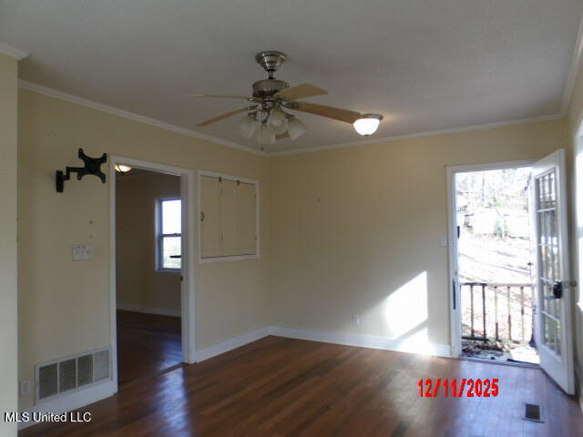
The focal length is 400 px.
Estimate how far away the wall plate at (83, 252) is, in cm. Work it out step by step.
Opposite edges: (71, 252), (93, 252)
True size ≈ 18.1 cm
Size in the image = 93 - 71 = 22 px
Depth = focal length × true size / size in the image = 400 × 18.1 / 22 = 329.1 cm
